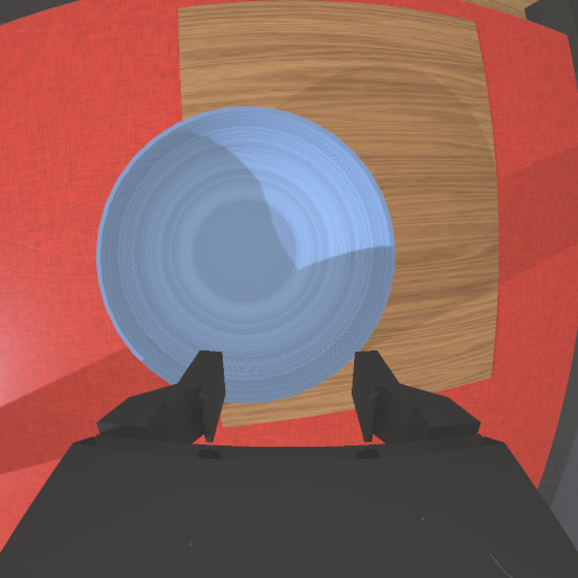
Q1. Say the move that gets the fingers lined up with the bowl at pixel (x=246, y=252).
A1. left 3.2 cm, up 1.0 cm

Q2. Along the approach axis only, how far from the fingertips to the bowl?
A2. 16.3 cm

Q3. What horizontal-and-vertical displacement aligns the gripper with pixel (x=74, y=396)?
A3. left 19.3 cm, down 11.1 cm

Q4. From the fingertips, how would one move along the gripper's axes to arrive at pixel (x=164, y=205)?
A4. left 8.8 cm, up 4.8 cm, forward 14.5 cm

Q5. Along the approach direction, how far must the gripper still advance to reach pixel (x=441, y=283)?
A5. 18.6 cm

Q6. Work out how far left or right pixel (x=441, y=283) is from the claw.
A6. right 13.3 cm

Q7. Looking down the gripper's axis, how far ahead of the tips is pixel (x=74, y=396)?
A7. 13.7 cm

